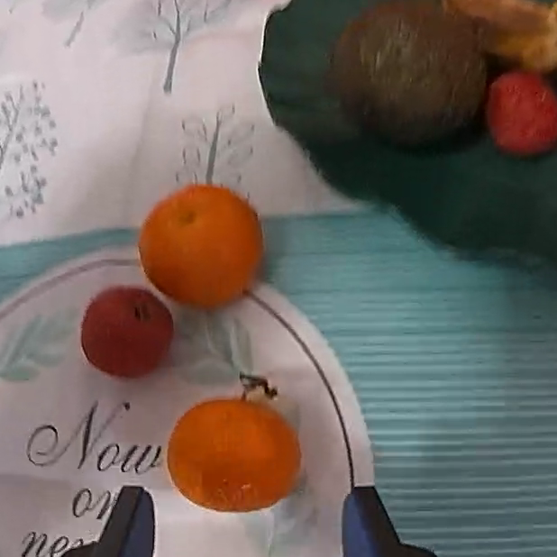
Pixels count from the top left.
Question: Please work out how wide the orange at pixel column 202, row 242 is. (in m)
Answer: 0.045 metres.

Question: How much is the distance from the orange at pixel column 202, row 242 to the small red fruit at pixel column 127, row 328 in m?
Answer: 0.039 metres.

